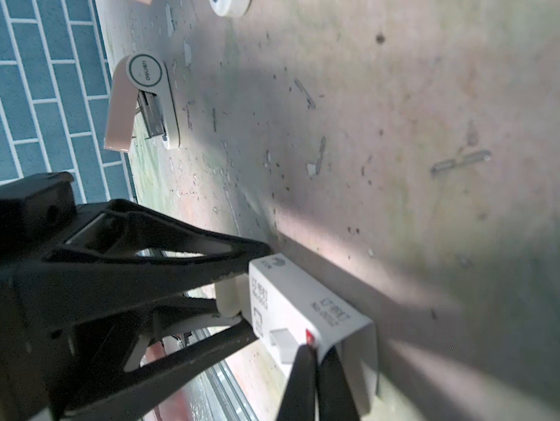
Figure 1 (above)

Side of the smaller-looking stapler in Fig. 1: left.
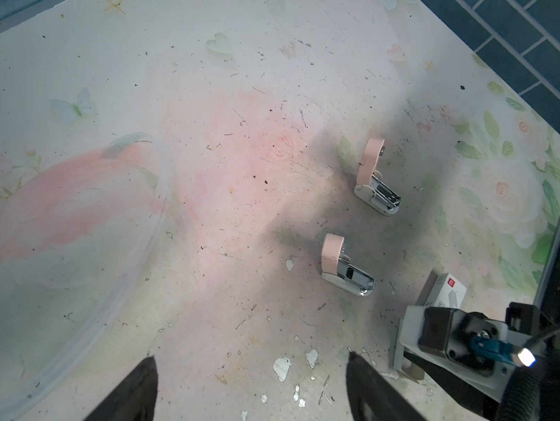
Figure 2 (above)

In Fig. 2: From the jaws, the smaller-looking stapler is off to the right as seen in the photo.
